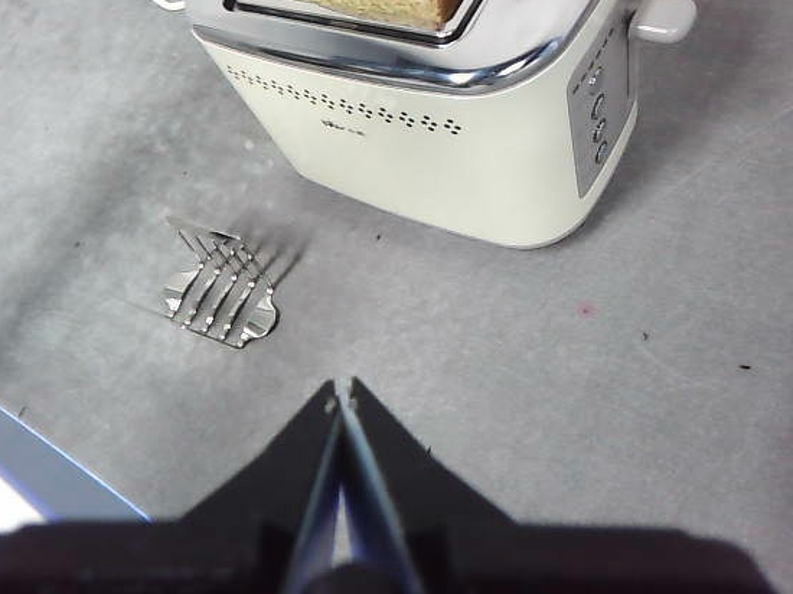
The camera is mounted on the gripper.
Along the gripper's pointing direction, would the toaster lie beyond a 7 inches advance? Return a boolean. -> True
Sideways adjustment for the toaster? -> Right by 2.8 inches
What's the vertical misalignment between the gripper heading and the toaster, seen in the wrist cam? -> Up by 0.8 inches
